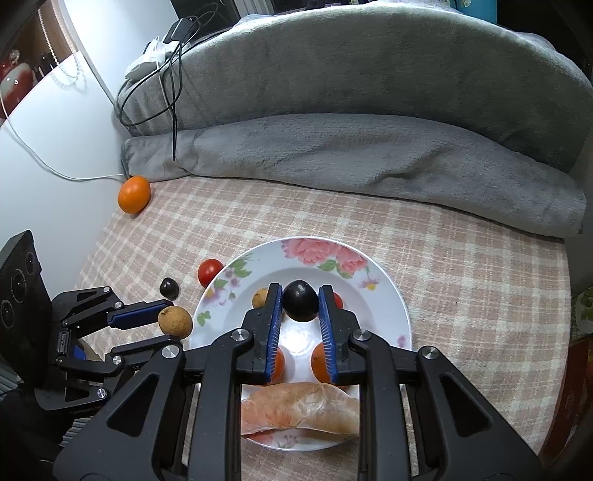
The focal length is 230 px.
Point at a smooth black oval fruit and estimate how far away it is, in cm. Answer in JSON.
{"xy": [300, 305], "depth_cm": 11.8}
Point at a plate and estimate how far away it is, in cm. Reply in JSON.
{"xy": [386, 289], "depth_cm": 15.8}
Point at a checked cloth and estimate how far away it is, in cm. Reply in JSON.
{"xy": [463, 281], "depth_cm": 16.7}
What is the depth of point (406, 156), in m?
0.20
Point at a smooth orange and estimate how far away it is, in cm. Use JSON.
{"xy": [134, 194], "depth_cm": 33.2}
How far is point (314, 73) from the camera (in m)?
0.20
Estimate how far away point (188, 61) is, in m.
0.22
